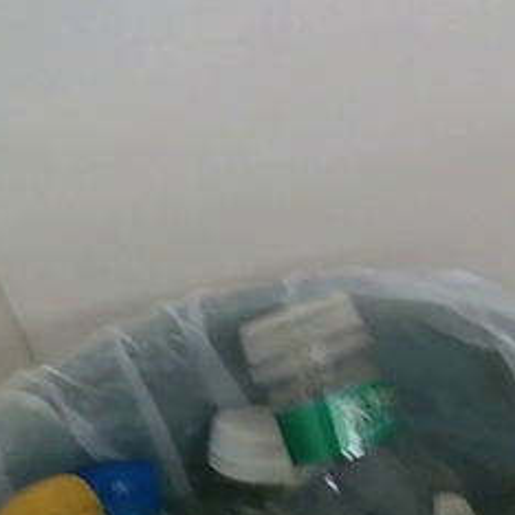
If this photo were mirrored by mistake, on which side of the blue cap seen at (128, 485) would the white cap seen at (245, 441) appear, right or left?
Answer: left
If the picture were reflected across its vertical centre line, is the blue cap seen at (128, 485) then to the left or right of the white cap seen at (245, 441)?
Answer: right
